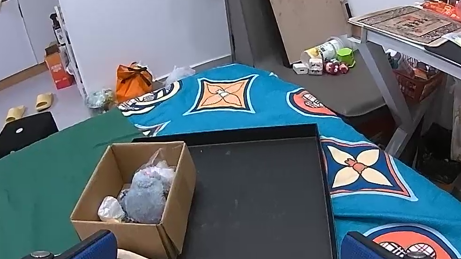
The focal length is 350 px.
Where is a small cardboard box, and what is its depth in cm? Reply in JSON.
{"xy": [124, 231], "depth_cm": 44.7}
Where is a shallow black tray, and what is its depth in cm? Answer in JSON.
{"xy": [260, 196], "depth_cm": 58.3}
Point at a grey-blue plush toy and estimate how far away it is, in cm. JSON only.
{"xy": [145, 198], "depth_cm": 51.0}
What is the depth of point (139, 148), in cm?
59.0
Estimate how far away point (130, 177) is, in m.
0.63
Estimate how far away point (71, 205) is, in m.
0.63
